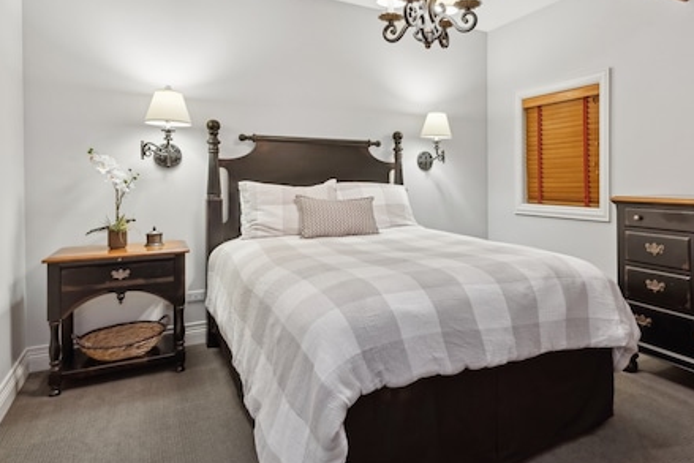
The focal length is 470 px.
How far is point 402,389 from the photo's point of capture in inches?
64.9

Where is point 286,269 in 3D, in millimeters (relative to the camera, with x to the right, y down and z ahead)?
(-248, 155, 2089)

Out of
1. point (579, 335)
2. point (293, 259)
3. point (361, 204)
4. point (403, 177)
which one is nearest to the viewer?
point (579, 335)

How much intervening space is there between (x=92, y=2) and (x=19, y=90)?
0.73 m

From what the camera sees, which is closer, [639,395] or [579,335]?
[579,335]

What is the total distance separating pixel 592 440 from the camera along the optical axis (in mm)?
2020

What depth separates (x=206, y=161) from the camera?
351 centimetres

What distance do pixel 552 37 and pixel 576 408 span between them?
3033mm

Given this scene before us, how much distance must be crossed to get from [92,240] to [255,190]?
1.06 meters

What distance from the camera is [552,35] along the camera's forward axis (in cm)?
369

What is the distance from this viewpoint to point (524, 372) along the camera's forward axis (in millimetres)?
1875

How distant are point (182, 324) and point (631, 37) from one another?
3573 millimetres

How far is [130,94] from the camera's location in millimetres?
3288

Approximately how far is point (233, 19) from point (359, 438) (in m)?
3.07

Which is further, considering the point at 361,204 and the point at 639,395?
the point at 361,204

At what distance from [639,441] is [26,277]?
136 inches

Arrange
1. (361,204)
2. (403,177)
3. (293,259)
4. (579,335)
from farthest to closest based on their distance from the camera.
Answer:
(403,177) > (361,204) > (293,259) > (579,335)

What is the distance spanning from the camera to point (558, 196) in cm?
384

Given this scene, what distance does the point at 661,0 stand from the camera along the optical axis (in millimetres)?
2788

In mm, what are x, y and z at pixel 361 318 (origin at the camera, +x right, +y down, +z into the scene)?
(53, 274, 1543)

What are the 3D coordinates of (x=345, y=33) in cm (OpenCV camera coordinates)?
(-1, -167, 384)

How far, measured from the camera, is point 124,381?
2956 mm

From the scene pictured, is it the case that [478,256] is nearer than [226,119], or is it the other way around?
[478,256]
